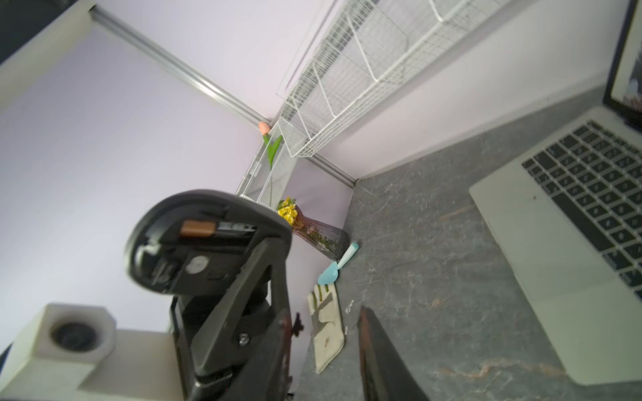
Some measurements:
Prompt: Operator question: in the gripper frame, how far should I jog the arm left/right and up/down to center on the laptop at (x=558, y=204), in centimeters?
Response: 35.0 centimeters to the right, then 7.4 centimeters down

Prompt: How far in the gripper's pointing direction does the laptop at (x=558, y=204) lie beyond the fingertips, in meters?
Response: 0.235 meters

